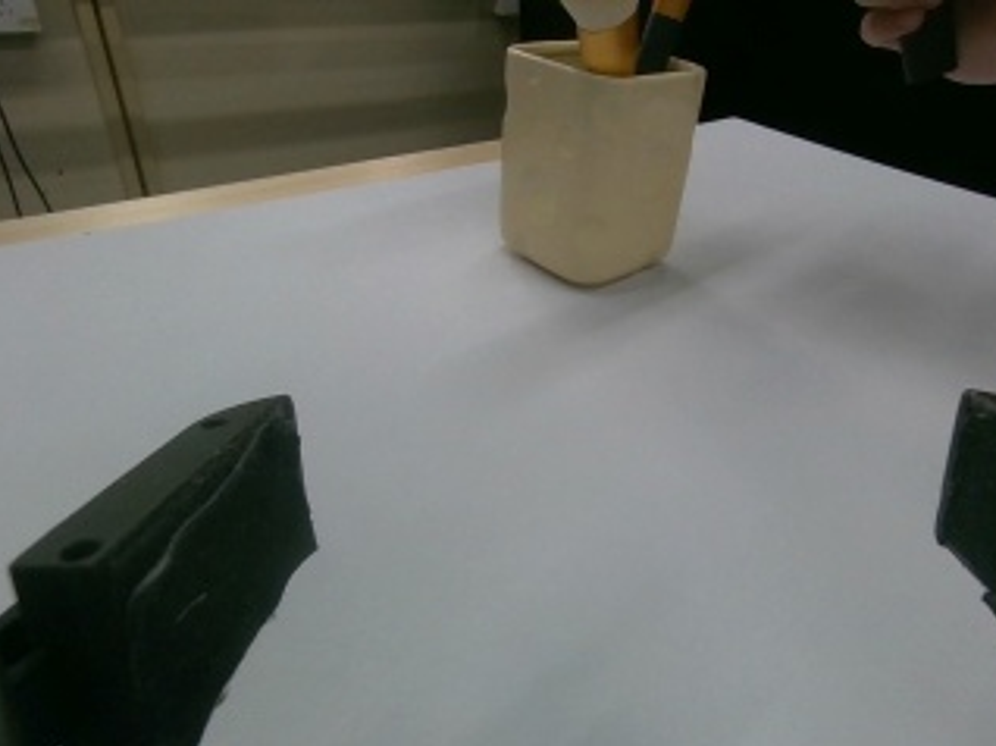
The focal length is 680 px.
Give the depth of the cream square cup relative to the camera.
Options: 19.0 centimetres | 11.5 centimetres | 31.4 centimetres

31.4 centimetres

Determine whether the cream square cup is wider than 5 centimetres.
Options: Yes | No

Yes

